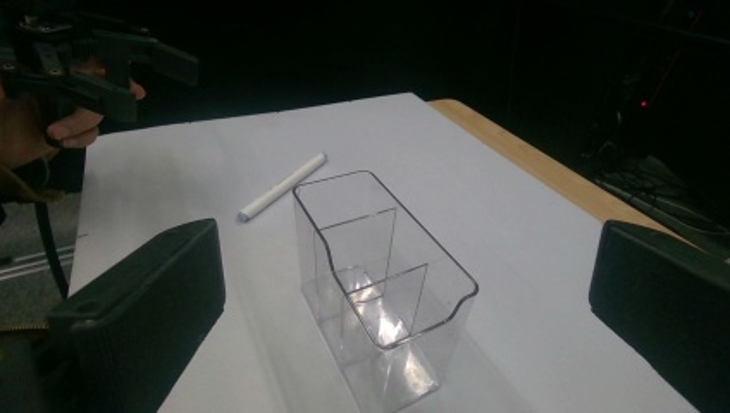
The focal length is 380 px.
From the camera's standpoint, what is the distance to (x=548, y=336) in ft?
0.972

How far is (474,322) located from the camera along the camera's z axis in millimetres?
302

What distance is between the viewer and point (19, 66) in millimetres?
251

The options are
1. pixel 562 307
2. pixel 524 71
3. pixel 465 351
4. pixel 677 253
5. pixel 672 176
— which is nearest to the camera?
pixel 677 253

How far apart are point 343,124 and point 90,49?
334 mm

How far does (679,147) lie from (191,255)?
2.340 meters

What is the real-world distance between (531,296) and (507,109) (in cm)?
157.1

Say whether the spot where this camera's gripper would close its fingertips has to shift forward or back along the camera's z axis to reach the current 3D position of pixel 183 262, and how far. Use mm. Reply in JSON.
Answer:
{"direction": "back", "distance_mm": 42}

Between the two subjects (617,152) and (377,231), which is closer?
(377,231)

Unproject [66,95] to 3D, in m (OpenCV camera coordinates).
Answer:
(-0.199, -0.074, 0.248)

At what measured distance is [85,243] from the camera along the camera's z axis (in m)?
0.334

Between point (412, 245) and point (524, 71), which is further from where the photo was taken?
point (524, 71)

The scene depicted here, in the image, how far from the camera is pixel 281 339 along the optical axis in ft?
0.908

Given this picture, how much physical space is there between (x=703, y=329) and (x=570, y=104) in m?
2.100

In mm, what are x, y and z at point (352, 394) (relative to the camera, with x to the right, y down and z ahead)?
(-8, 126, 249)

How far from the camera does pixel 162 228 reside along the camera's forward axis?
1.180 ft

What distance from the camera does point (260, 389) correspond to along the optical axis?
246mm

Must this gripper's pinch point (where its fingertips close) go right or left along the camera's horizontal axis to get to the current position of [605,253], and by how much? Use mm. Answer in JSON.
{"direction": "right", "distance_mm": 45}

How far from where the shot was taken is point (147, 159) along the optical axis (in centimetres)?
45.2

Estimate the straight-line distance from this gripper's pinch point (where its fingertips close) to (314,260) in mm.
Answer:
144

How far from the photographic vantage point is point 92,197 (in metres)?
0.384

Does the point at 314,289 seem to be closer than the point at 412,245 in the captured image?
No

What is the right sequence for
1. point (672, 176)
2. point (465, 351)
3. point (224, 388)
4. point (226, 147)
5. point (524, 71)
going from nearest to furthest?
1. point (224, 388)
2. point (465, 351)
3. point (226, 147)
4. point (524, 71)
5. point (672, 176)

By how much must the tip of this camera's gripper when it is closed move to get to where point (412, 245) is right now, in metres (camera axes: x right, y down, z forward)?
(0.023, 0.019, 0.133)

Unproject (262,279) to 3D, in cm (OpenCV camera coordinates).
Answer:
(-8.7, 6.3, 32.0)

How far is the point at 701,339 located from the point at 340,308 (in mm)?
176

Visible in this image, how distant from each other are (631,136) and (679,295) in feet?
7.898
